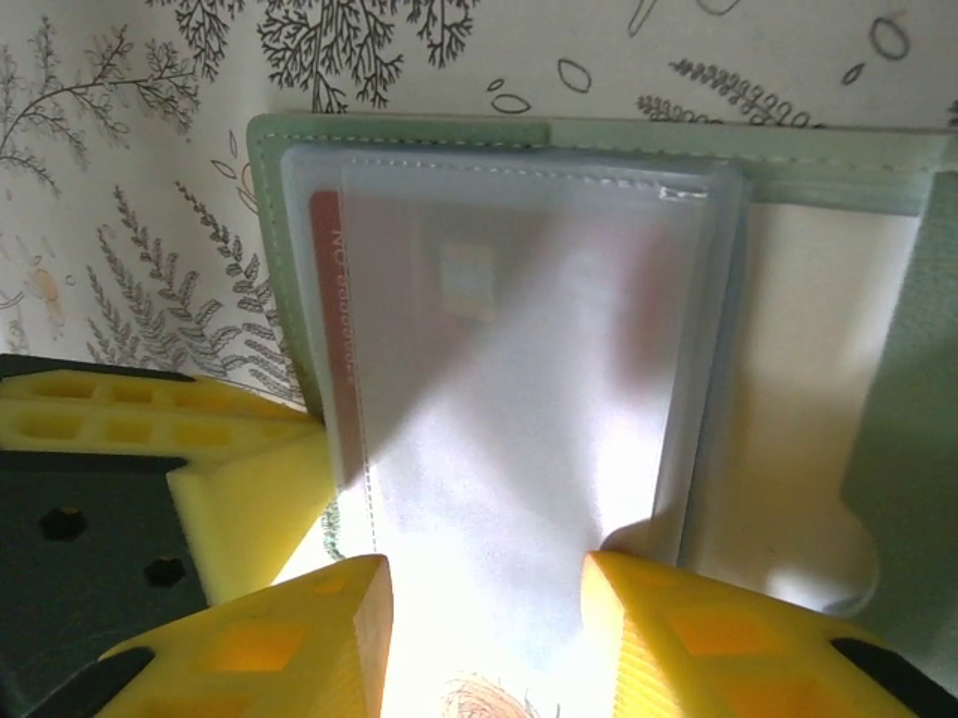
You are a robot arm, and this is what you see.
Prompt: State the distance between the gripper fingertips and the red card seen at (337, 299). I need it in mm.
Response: 53

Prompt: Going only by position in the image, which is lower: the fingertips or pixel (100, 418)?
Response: the fingertips

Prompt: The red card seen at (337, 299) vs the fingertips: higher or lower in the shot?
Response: higher

